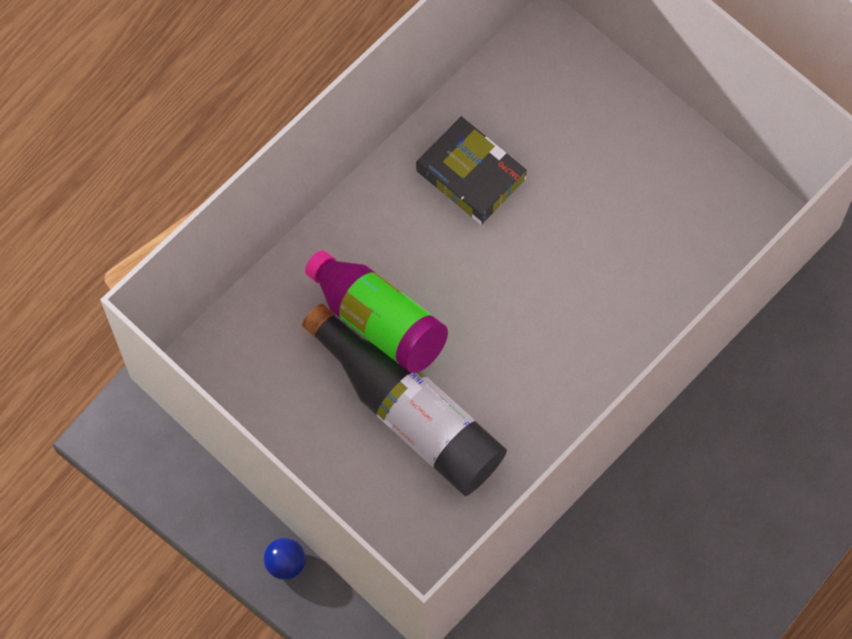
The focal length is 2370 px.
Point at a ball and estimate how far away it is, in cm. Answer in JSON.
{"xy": [285, 558], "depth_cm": 221.6}
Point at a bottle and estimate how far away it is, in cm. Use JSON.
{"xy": [379, 311], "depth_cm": 224.0}
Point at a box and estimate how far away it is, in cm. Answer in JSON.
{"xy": [471, 170], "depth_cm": 236.2}
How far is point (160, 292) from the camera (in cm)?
220.5
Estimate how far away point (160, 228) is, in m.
3.110
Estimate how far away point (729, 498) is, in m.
2.275
